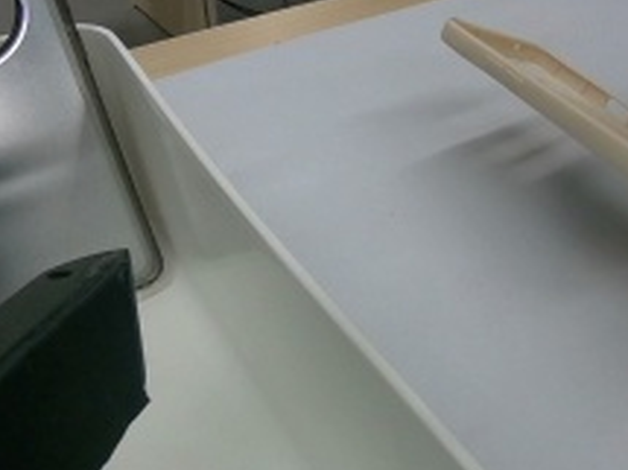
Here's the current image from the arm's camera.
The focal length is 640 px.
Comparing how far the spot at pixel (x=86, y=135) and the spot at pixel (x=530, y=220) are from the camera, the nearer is the spot at pixel (x=86, y=135).
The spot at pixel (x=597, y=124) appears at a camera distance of 0.25 m.
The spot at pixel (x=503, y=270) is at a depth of 0.29 m.
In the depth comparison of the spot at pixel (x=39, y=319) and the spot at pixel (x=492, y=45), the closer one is the spot at pixel (x=39, y=319).
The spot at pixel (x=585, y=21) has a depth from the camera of 0.49 m.
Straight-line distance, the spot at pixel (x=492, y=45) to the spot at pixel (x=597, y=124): 0.10 m.
